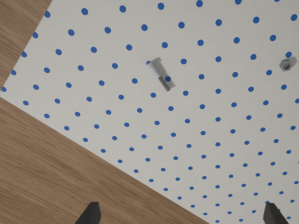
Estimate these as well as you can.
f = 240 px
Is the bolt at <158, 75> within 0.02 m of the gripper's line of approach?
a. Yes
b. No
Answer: b
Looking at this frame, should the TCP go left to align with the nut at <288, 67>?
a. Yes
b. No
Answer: b
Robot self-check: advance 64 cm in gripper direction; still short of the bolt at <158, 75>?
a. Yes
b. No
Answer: b
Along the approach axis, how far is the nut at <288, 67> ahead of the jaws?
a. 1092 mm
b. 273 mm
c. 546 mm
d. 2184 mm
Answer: b
